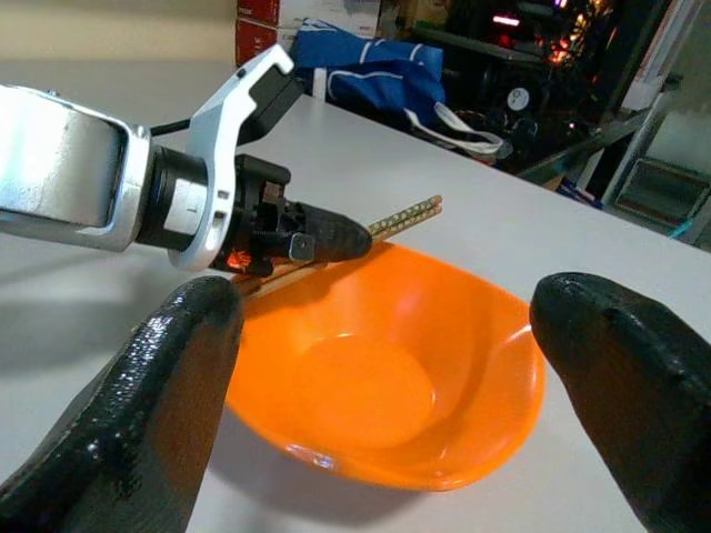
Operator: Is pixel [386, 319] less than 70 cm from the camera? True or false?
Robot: true
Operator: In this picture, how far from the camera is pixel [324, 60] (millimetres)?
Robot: I'd say 859 mm.
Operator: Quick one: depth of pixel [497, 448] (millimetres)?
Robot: Maybe 197 mm.
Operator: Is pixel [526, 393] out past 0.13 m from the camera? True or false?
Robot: true
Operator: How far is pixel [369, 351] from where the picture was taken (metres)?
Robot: Estimated at 0.293 m.
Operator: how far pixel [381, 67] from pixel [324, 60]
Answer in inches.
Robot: Straight line: 4.4 in.
